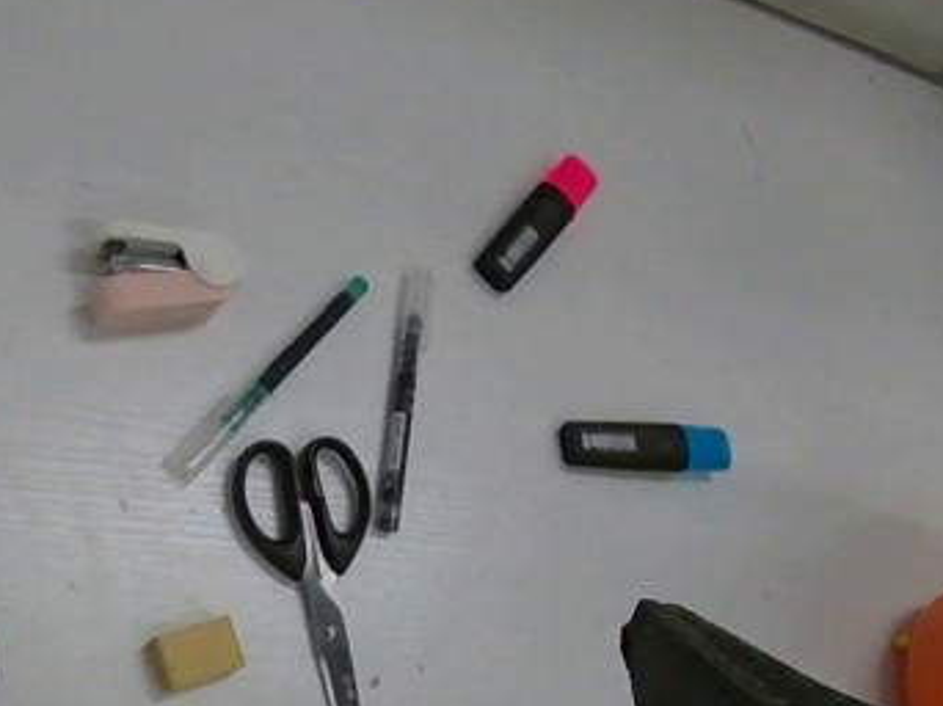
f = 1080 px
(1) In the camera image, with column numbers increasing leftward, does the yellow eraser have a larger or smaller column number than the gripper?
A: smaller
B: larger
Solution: B: larger
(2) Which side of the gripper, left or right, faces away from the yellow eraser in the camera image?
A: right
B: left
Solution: A: right
